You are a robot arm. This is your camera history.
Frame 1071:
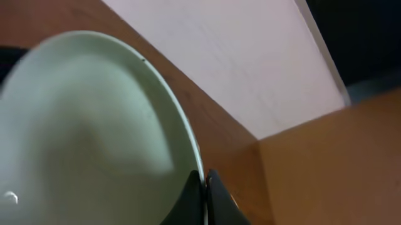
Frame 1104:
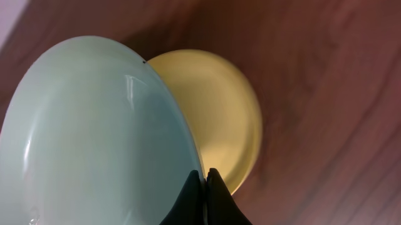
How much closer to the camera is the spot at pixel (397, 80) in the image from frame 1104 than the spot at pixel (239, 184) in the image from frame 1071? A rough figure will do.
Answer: 17 inches
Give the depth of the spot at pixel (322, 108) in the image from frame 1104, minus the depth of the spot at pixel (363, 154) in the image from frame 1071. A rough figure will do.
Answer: -16 inches
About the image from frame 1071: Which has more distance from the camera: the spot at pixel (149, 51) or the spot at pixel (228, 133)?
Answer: the spot at pixel (228, 133)
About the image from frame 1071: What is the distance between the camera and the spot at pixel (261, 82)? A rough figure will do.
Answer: 27 inches
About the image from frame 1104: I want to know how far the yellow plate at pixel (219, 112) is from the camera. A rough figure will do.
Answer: 9 inches
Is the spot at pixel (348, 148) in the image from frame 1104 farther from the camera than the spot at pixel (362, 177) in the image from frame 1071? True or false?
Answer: false
